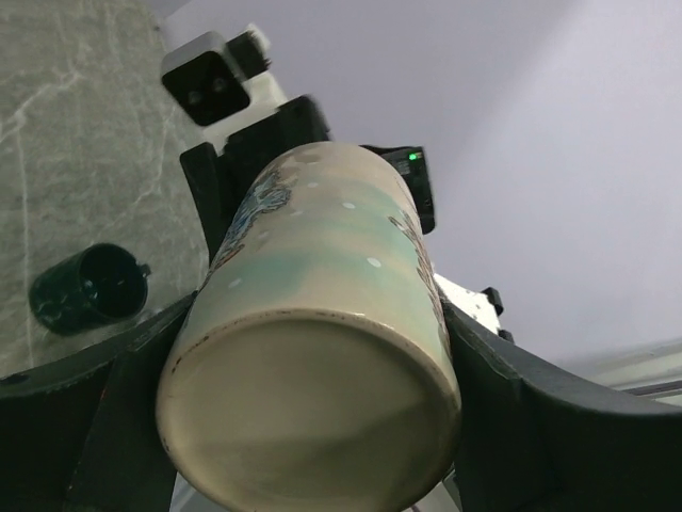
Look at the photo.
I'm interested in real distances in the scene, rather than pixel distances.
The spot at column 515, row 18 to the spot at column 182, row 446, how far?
about 0.850 meters
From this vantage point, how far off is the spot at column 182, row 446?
about 0.100 meters
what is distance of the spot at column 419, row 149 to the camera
about 0.316 meters
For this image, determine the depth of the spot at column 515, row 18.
about 0.722 meters
